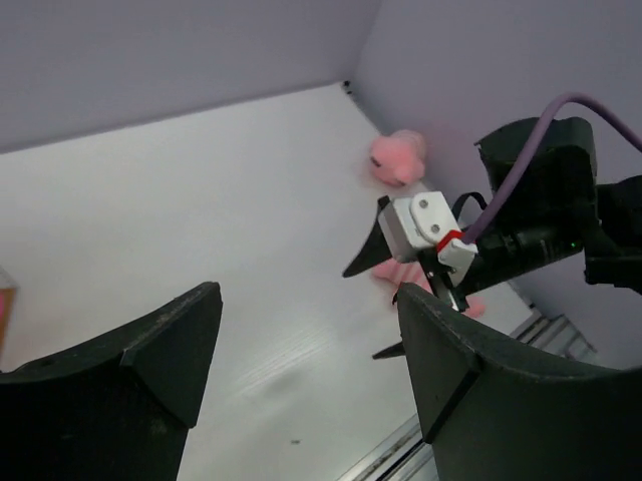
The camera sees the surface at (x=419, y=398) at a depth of 0.12m.
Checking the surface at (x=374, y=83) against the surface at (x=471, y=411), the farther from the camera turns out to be the surface at (x=374, y=83).
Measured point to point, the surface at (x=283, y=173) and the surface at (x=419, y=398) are 0.70m apart.
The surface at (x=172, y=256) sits 0.63m from the camera.
